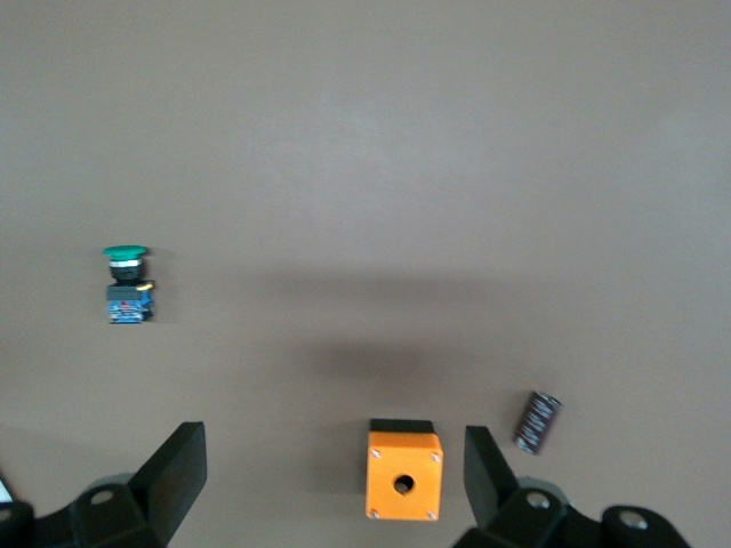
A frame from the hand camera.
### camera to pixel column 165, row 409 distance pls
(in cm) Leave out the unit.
49.6

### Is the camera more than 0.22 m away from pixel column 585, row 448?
yes

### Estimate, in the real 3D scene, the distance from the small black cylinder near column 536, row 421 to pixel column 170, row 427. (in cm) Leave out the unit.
40.6

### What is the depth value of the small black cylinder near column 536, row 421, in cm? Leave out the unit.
47.1

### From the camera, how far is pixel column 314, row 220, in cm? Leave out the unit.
46.1

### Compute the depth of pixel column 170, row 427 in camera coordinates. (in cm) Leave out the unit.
50.0

